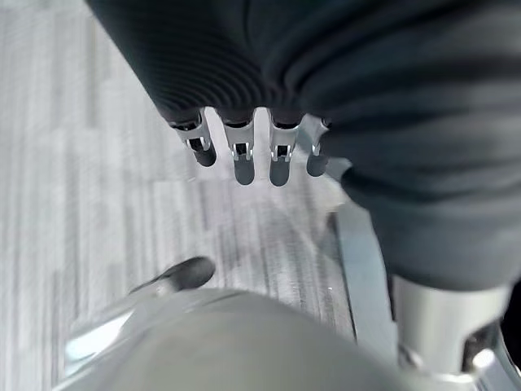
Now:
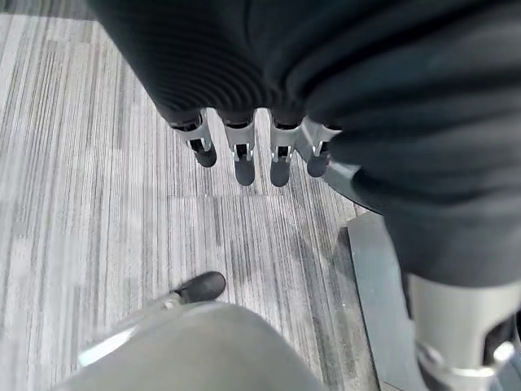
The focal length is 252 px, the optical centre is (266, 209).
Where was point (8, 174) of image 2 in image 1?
out of view
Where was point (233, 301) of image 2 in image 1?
[222, 286]
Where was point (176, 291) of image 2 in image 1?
[163, 276]
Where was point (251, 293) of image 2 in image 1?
[240, 278]
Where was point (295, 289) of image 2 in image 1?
[284, 273]
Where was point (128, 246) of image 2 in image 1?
[108, 232]
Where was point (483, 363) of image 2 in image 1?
on the gripper
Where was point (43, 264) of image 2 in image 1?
[15, 252]
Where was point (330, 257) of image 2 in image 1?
[319, 242]
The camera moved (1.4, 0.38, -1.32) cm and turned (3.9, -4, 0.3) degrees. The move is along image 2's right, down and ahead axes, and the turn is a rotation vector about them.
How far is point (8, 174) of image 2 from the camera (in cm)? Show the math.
In image 1: out of view, so can't triangulate
Depth ~ 48.1 cm
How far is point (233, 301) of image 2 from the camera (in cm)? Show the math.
In image 1: (222, 286)
Lens distortion: small
Without the rotation = (222, 286) rotated by (-3.9, 4, -0.3) degrees = (240, 305)
Parallax in x = 240 - 233 = 7 px, too small to triangulate
Depth ~ 52.2 cm
